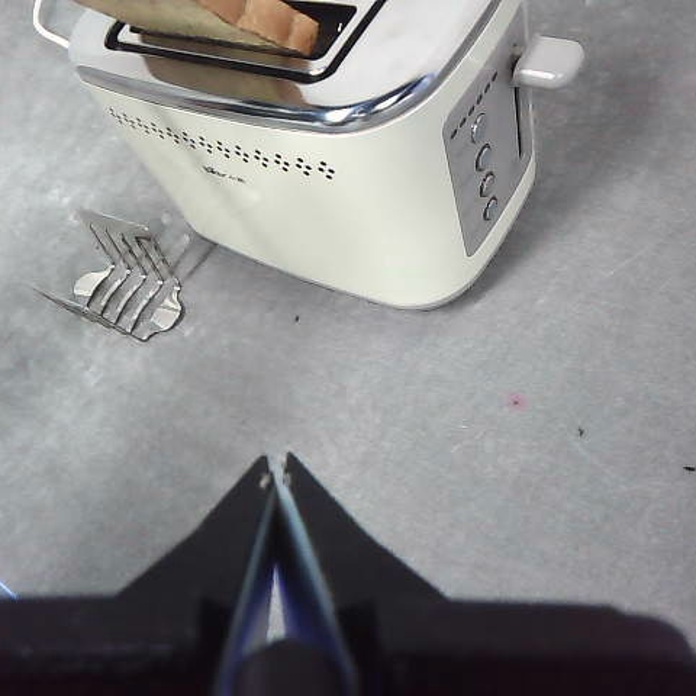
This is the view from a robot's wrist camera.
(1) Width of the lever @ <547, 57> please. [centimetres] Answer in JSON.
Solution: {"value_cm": 2.8}
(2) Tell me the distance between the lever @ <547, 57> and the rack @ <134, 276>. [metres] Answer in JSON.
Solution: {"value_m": 0.344}
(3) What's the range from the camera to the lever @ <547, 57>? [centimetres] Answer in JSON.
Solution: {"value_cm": 31.7}
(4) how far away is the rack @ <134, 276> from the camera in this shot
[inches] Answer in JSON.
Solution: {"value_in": 21.3}
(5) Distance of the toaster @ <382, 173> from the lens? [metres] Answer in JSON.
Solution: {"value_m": 0.309}
